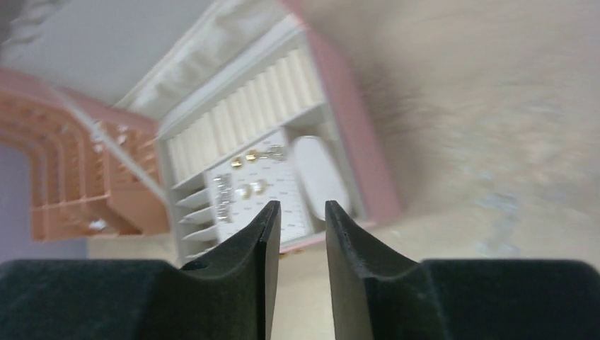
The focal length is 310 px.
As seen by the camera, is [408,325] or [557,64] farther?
[557,64]

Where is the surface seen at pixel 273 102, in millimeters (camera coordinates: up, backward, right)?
(67, -284, -30)

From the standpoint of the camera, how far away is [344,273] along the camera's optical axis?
76 millimetres

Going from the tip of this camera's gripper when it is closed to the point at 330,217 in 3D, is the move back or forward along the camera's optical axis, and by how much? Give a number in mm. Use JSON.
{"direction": "back", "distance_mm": 30}

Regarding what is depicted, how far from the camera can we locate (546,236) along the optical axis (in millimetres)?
226

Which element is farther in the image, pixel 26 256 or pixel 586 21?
pixel 26 256

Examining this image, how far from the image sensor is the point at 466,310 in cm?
3.0

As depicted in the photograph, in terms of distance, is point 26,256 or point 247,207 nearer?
point 247,207

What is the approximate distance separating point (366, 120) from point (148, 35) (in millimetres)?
205

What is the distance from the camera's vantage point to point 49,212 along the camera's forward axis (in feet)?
1.791

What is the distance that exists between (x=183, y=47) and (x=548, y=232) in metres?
0.332

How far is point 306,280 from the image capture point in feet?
1.124

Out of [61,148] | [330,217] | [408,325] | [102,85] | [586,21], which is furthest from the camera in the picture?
[61,148]

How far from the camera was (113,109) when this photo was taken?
1.085 ft

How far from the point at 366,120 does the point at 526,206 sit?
0.148 meters

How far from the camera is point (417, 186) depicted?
0.278 metres

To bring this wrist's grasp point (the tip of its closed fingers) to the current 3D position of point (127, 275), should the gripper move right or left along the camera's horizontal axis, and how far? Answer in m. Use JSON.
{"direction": "left", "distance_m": 0.018}

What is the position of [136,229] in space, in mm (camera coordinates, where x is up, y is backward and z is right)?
(-89, -496, -274)

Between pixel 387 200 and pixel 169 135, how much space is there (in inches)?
10.29

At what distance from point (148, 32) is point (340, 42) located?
0.603 feet

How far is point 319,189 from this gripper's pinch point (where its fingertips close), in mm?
87

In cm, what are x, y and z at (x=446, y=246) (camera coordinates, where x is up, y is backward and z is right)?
(-6.2, -26.4, 12.1)

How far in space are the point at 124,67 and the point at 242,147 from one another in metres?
0.132

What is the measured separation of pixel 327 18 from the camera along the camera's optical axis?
1.091 ft

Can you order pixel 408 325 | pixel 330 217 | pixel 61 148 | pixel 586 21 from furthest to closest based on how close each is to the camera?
pixel 61 148, pixel 586 21, pixel 330 217, pixel 408 325

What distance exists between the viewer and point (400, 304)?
4.3 centimetres

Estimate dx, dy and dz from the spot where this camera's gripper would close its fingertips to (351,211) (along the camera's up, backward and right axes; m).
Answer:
(-0.011, -0.072, 0.034)
